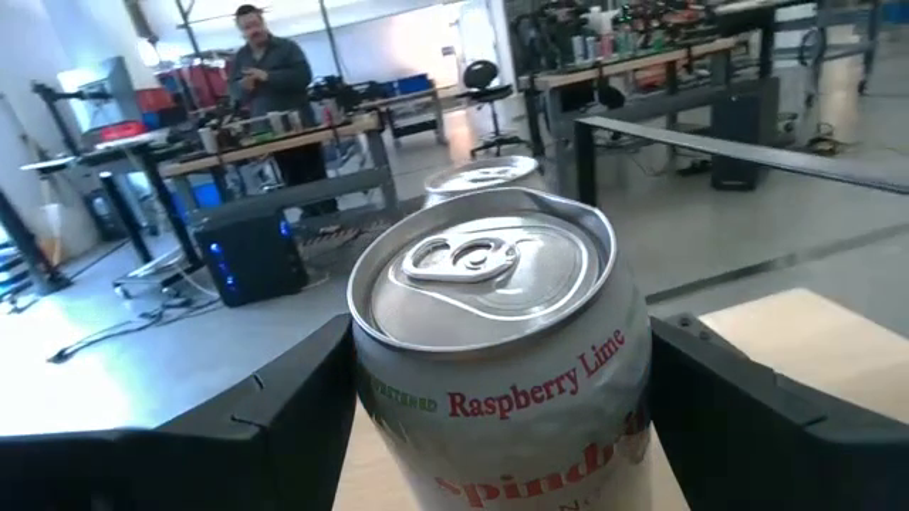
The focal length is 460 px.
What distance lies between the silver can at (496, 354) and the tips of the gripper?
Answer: Estimated at 3 centimetres.
